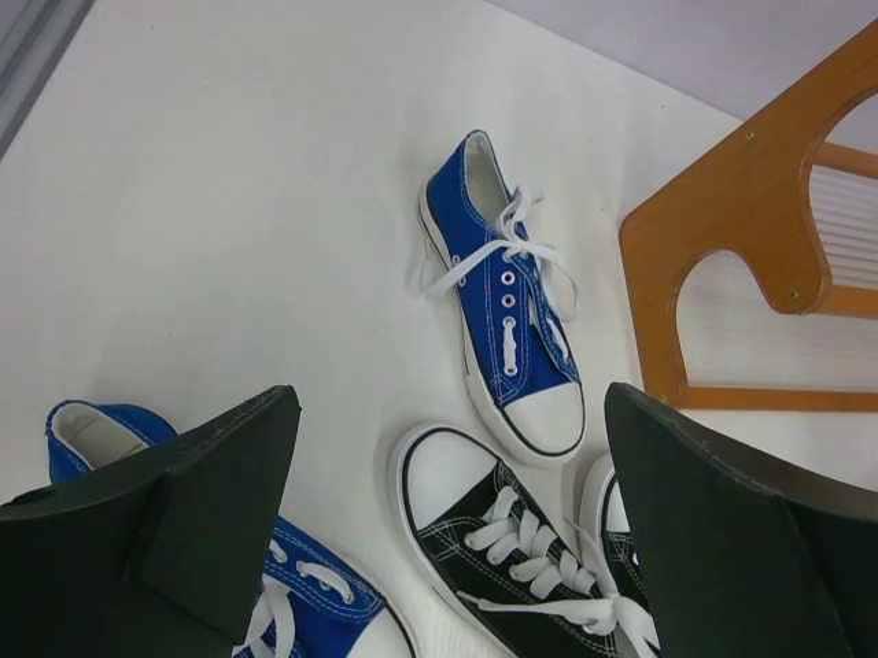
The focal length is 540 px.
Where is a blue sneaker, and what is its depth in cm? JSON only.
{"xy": [523, 376], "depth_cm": 38.2}
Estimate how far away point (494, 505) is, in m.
0.338
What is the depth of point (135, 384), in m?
0.337
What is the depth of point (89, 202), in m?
0.364
